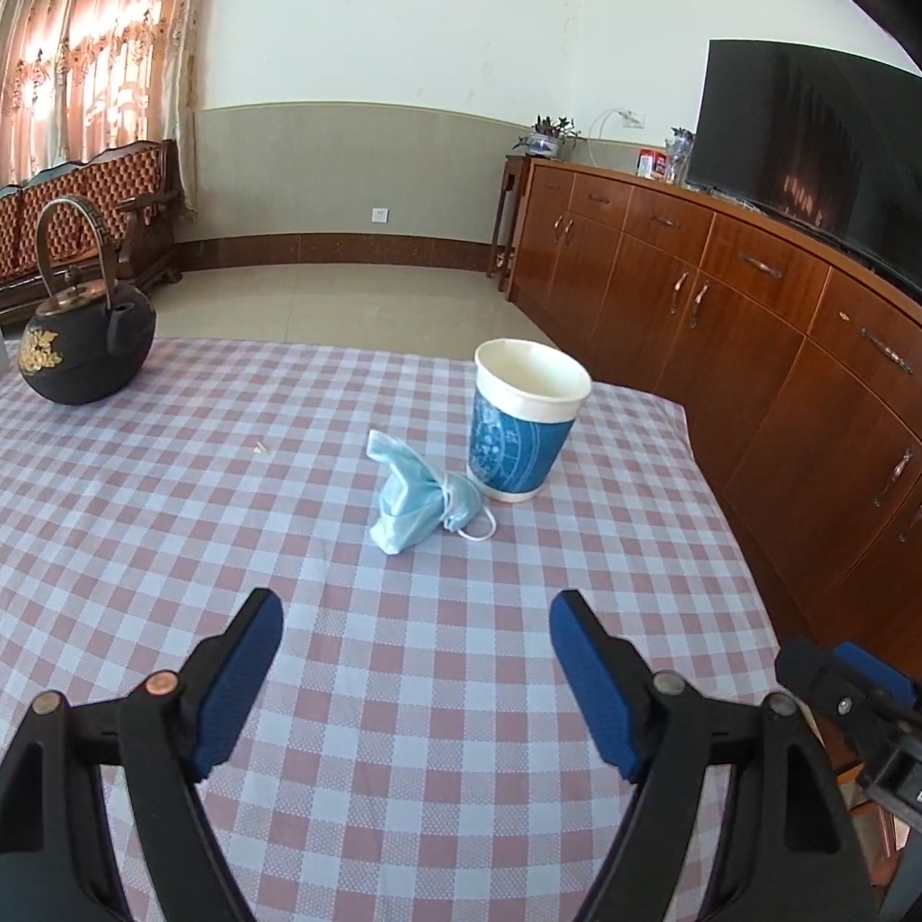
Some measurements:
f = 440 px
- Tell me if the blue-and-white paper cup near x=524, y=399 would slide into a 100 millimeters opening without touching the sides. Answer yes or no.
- yes
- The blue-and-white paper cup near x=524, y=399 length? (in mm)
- 101 millimeters
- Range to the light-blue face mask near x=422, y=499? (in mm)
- 217 millimeters
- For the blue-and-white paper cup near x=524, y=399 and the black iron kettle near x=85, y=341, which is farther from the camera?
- the black iron kettle
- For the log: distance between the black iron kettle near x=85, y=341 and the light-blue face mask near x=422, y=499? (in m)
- 0.306 meters
